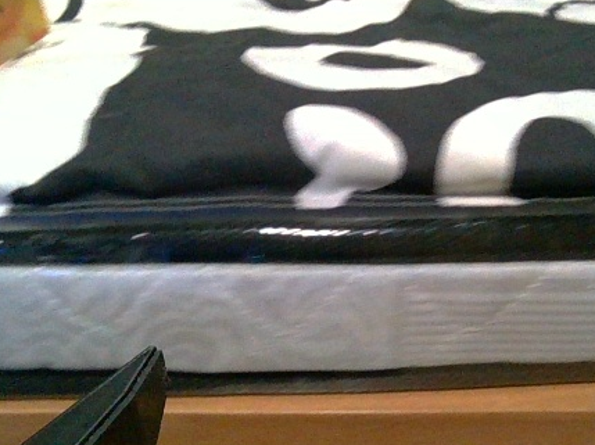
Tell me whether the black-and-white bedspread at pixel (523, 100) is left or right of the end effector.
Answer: For the black-and-white bedspread at pixel (523, 100), it's right.
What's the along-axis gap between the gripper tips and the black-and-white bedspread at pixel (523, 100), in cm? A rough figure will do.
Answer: 17 centimeters more.
